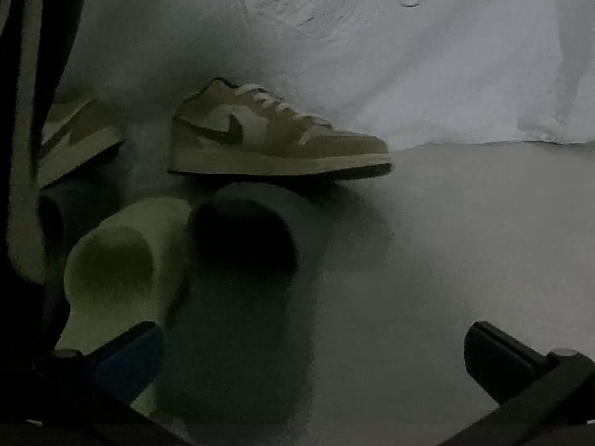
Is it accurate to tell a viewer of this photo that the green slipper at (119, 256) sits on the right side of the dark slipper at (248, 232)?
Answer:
no
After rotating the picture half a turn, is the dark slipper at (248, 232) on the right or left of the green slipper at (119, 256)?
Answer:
left
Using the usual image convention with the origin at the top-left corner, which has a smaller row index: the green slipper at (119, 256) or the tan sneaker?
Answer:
the tan sneaker
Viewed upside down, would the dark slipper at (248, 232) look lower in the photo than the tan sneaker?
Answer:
no
